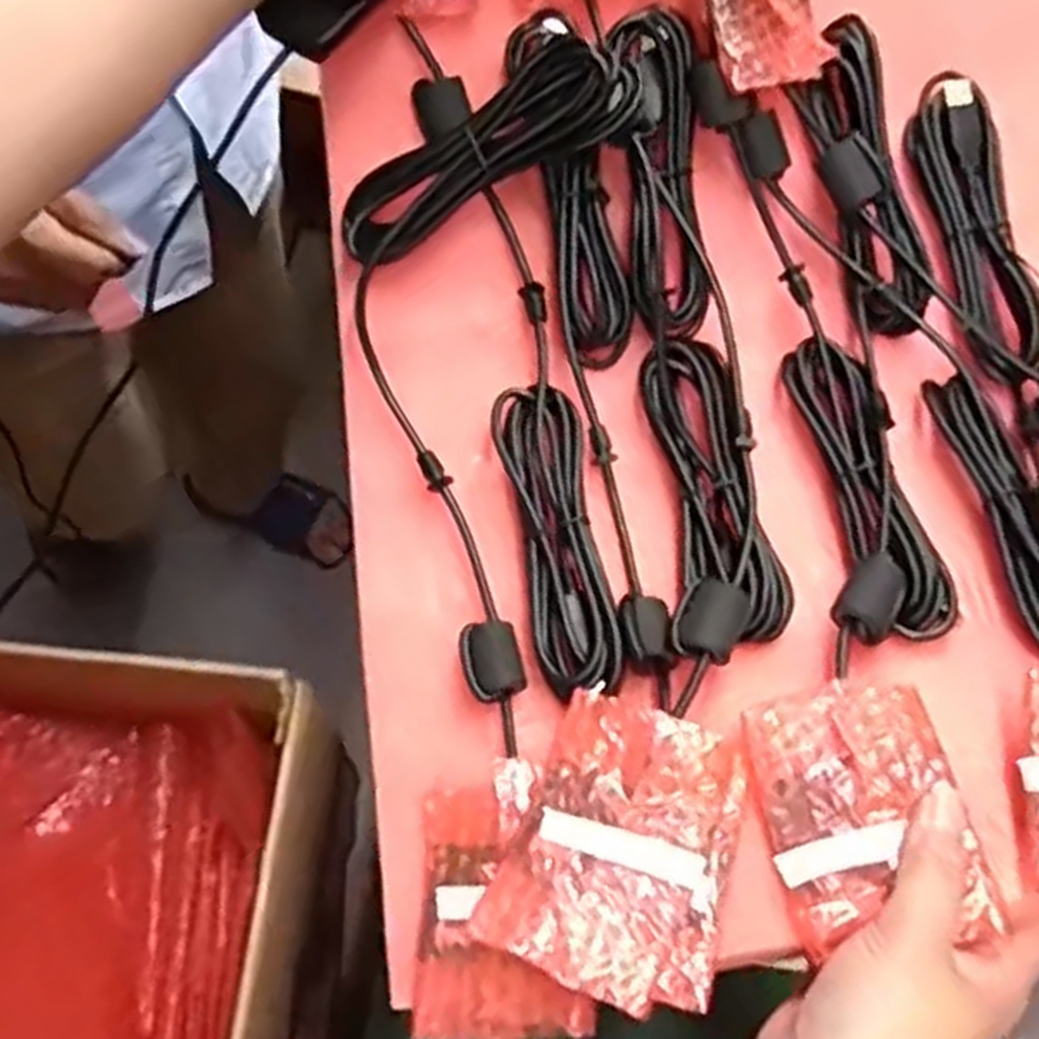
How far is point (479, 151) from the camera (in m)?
0.459
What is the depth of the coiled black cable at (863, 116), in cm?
51.1
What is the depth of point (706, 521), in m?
0.460
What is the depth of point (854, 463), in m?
0.459
